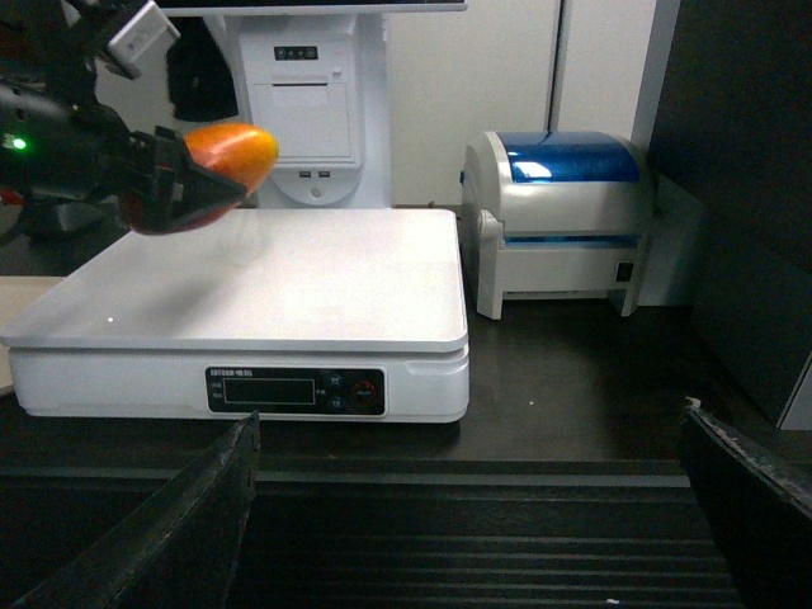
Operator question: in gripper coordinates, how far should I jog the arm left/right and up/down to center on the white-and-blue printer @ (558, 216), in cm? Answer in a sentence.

The sideways and vertical offset from the gripper's axis to the white-and-blue printer @ (558, 216) is 12.4 cm right and 9.4 cm down.

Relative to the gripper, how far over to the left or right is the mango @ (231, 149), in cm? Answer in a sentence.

The side offset from the fingertips to the mango @ (231, 149) works out to 14.3 cm left.

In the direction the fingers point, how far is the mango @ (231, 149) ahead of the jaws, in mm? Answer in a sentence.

Along the gripper's pointing direction, the mango @ (231, 149) lies ahead of the fingertips by 292 mm.

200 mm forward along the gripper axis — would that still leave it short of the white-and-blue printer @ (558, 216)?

yes

